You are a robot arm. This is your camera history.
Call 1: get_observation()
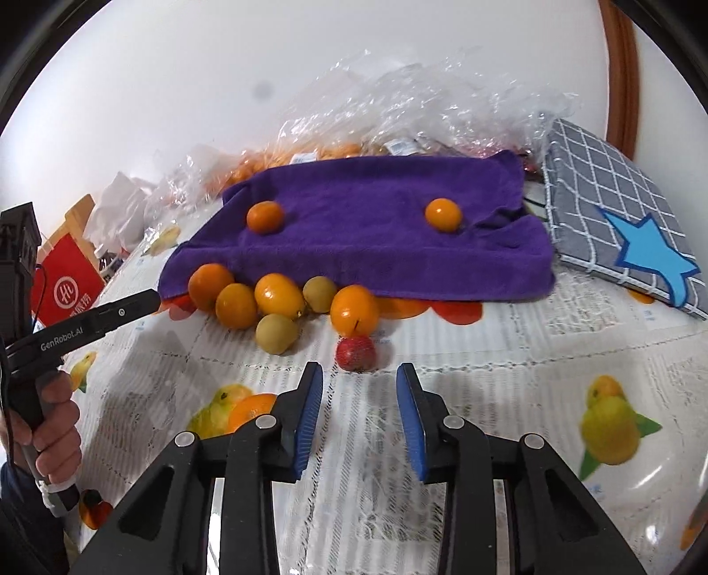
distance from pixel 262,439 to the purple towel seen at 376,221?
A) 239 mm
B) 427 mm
A
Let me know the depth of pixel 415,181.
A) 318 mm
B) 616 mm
A
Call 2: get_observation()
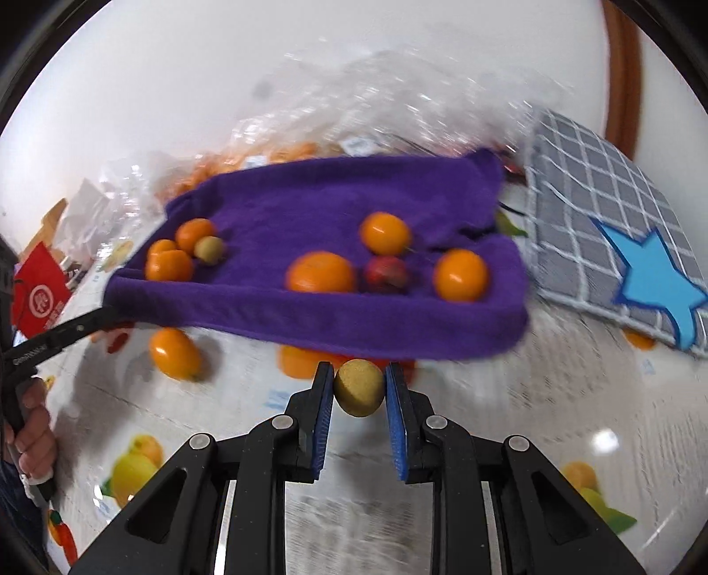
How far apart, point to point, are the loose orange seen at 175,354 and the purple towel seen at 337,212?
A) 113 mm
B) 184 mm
B
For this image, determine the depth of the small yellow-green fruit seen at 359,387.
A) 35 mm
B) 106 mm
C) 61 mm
B
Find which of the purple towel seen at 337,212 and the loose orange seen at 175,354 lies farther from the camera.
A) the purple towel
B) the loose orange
A
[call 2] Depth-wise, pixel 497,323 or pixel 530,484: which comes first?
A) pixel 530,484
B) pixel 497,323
A
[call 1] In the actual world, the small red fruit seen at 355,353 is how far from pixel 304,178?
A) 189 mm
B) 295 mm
B
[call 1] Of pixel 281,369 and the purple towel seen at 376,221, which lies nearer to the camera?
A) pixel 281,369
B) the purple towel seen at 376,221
A
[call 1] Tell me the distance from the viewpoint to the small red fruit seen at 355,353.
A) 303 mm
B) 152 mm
B
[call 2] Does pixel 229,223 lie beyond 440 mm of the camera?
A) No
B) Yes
A
